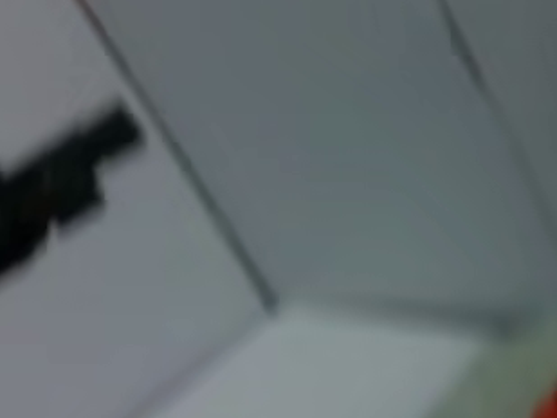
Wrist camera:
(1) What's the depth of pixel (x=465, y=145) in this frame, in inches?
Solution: 25.1in
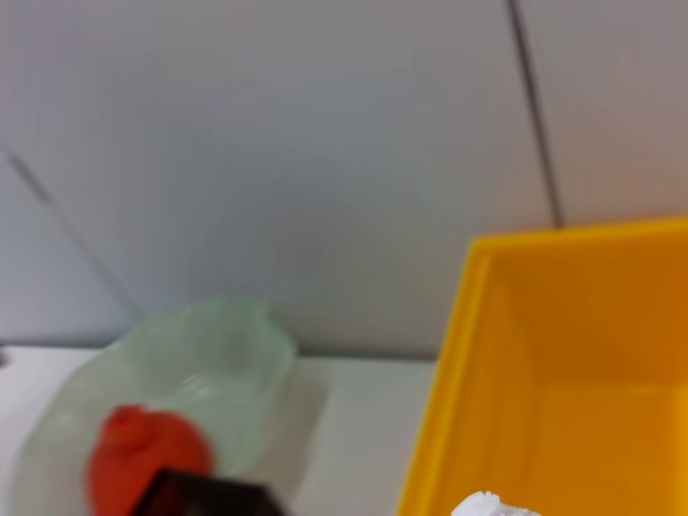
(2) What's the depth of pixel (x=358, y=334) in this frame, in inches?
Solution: 19.6in
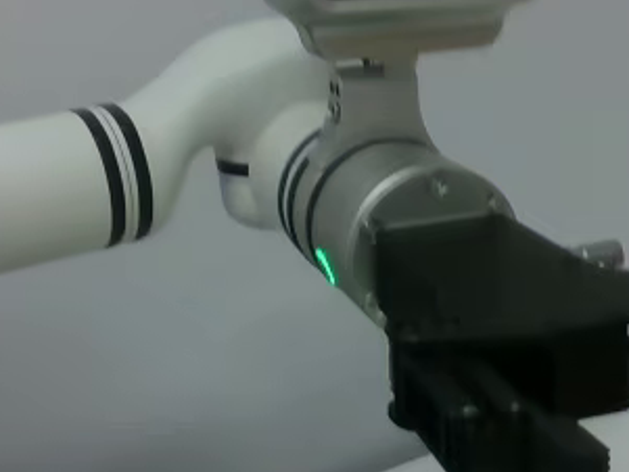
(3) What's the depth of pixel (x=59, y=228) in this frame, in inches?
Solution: 18.3in
